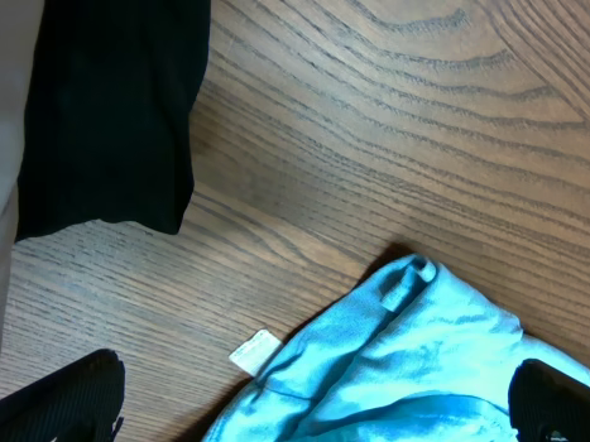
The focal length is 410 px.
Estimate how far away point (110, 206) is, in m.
0.126
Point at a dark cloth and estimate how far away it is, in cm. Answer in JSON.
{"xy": [123, 48], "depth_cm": 10.2}
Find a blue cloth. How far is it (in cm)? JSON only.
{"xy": [384, 383], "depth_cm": 21.6}
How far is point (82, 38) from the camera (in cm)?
9.5
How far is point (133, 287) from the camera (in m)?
0.195
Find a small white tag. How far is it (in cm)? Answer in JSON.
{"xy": [258, 349], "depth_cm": 22.5}
